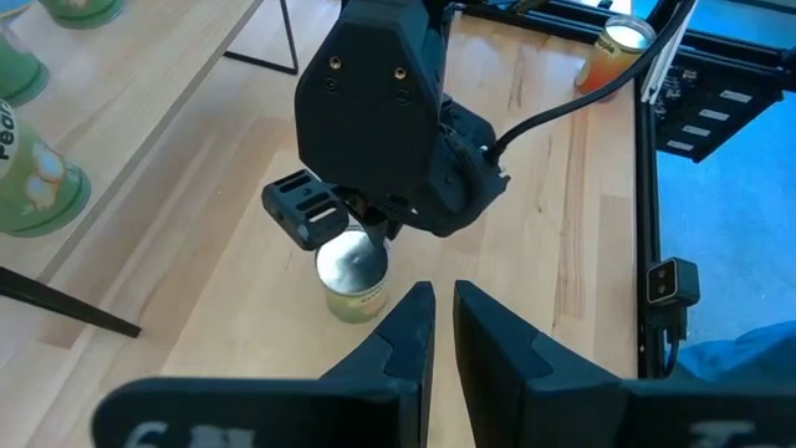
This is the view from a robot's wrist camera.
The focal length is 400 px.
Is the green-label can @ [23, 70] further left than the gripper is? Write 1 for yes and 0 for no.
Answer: 1
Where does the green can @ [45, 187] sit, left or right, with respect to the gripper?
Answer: left
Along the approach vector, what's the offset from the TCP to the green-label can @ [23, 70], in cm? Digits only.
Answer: 26.8
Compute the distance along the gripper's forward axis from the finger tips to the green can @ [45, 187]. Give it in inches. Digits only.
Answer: 6.7
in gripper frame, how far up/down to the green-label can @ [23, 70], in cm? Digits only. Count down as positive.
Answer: -6.6
